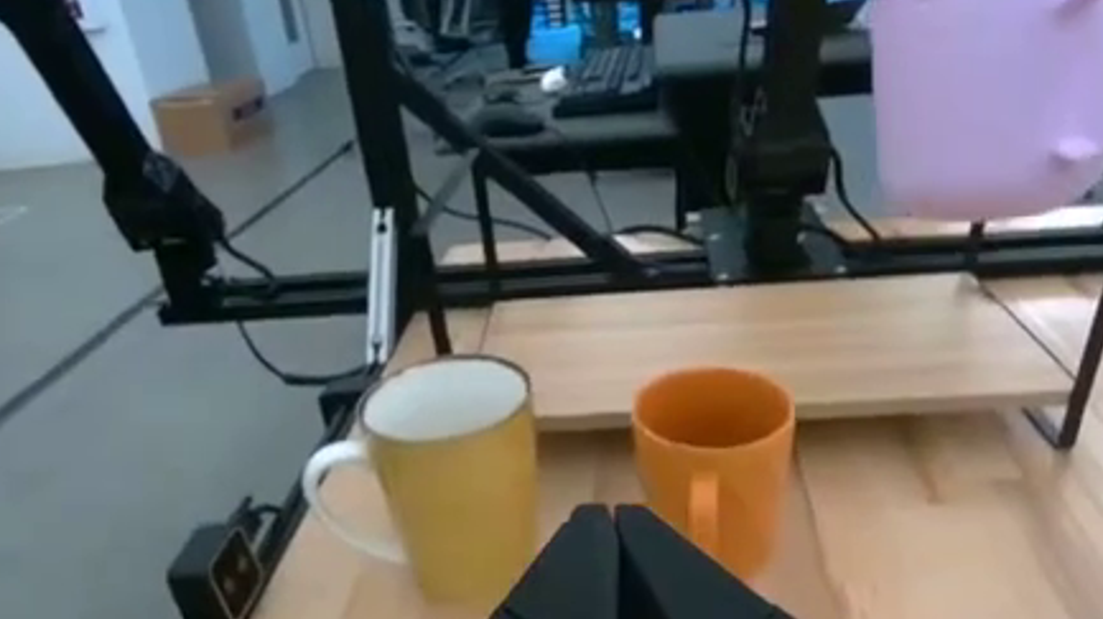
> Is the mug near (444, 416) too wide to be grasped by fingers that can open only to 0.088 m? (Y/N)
Y
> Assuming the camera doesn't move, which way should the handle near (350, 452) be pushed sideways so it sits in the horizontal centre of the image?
right
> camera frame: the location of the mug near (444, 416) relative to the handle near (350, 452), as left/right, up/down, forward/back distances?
0.048 m to the right, then 0.019 m up, then 0.016 m forward
